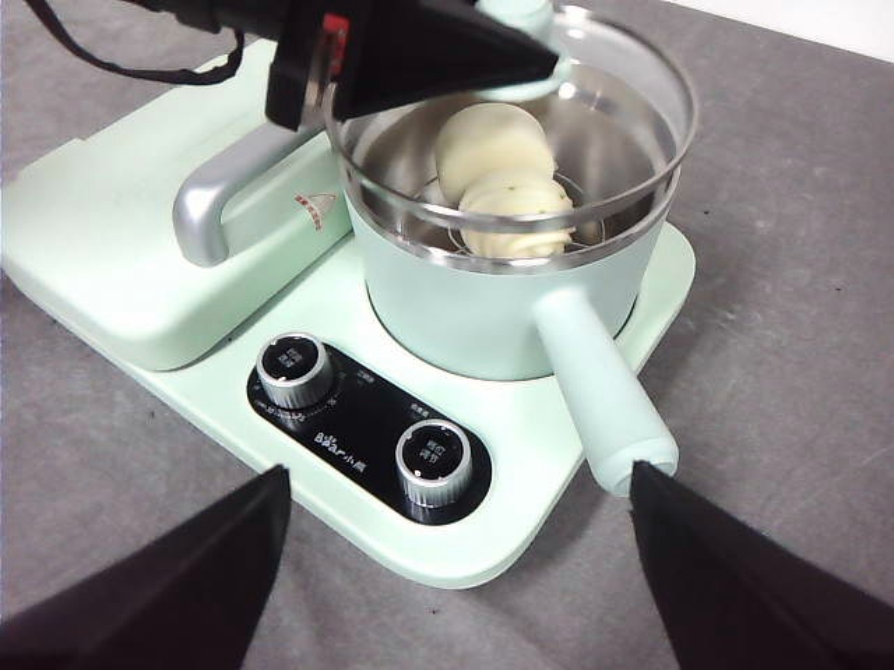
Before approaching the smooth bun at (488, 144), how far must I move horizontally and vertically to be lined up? right 15 mm, then up 46 mm
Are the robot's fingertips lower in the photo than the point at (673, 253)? yes
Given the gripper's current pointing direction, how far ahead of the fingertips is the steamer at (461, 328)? approx. 162 mm
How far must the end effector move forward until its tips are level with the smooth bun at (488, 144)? approx. 226 mm
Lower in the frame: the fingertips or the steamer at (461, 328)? the fingertips
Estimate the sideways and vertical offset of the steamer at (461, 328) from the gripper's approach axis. right 1 mm, then down 29 mm
